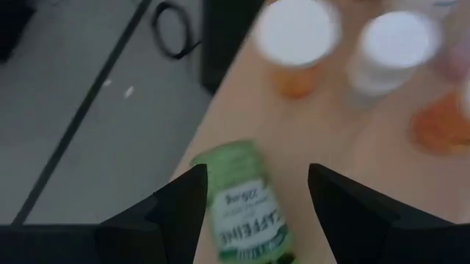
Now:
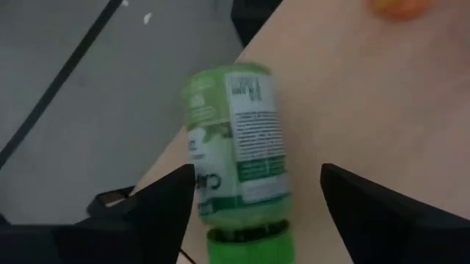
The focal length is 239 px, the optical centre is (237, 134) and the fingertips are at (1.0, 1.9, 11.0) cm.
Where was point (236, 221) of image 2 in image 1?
out of view
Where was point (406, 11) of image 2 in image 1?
[298, 93]
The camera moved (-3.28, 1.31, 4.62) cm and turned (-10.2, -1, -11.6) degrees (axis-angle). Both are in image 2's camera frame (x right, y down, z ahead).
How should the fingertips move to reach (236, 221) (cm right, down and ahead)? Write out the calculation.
Match in image 1: out of view, so can't triangulate
Depth by eye ≈ 9.9 cm
Right of the camera = (x - centre x) × depth / focal length = (236 - 237) × 9.9 / 239 = 0.0 cm
Down from the camera = (y - centre y) × depth / focal length = (221 - 134) × 9.9 / 239 = 3.6 cm
From the fingertips = (right, down, depth) - fingertips = (0.0, 3.6, 9.9) - (1.0, 1.9, 11.0) = (-1.0, 1.7, -1.1) cm
Between the fingers? maybe
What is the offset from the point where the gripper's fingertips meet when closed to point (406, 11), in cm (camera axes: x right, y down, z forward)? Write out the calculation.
Match in image 1: (298, 93)
Lens distortion: small
With the camera's turn undone = (298, 93) rotated by (10.2, 1, 11.6) degrees = (317, 62)
Shift in x = 317 - 406 = -89 px
Pixels from centre = 317 - 237 = 80 px
Depth = (focal length × move right - pixels from centre × move ahead) / shift = (239 × (-3.28) - 80 × 4.62) / (-89) = (-783.92 - 369.6) / (-89) = -1153.52 / (-89) = 13.0 cm
Right of the camera ≈ 9.4 cm
Down from the camera ≈ -6.9 cm
From the fingertips = (right, down, depth) - fingertips = (9.4, -6.9, 13.0) - (1.0, 1.9, 11.0) = (8.4, -8.8, 2.0) cm
Between the fingers? no
